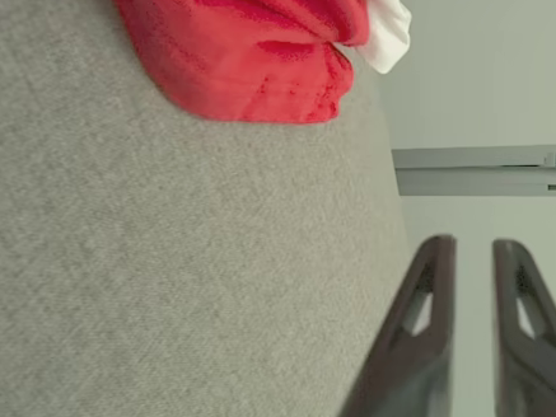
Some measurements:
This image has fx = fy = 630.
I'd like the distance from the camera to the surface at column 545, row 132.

The camera sees the surface at column 545, row 132 at a depth of 687 mm.

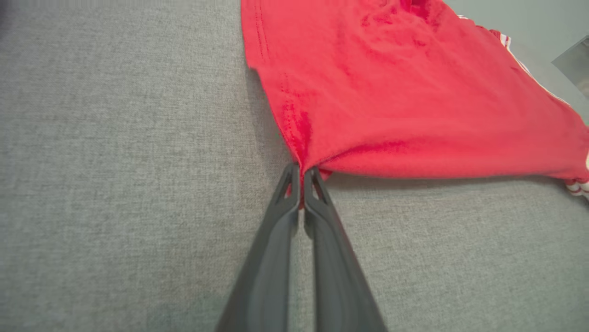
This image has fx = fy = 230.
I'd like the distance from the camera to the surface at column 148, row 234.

The camera sees the surface at column 148, row 234 at a depth of 96 mm.

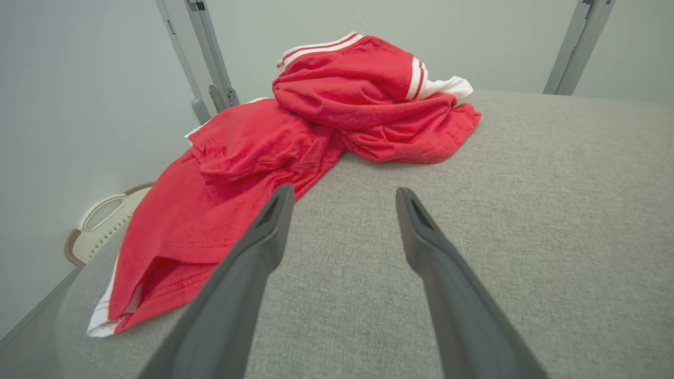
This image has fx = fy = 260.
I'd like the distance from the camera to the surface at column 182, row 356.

The camera sees the surface at column 182, row 356 at a depth of 52 mm.

